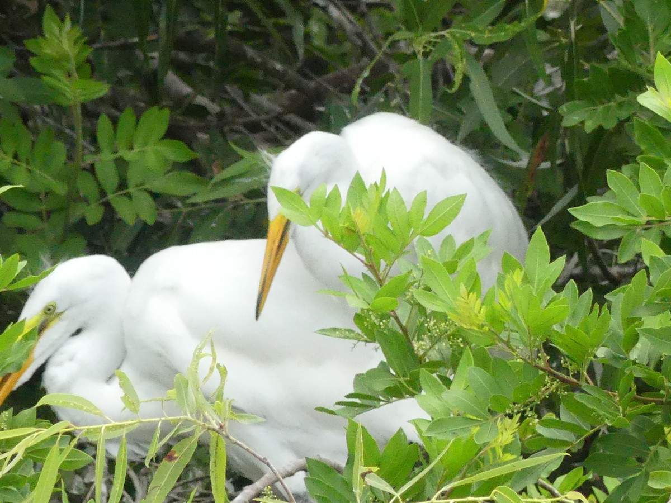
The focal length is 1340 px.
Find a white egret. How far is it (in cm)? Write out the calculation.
Pixel: (403, 173)
Opposite edges: (268, 191), (504, 193)
Size in pixels = √((504 - 268)² + (193 - 191)²) = 236 px
Physical size ≈ 21.0 cm
Depth = focal length × physical size / size in pixels = 1340 × 21.0 / 236 = 119.2 cm
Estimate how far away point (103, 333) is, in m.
1.260
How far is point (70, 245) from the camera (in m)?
1.284
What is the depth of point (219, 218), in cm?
135.3
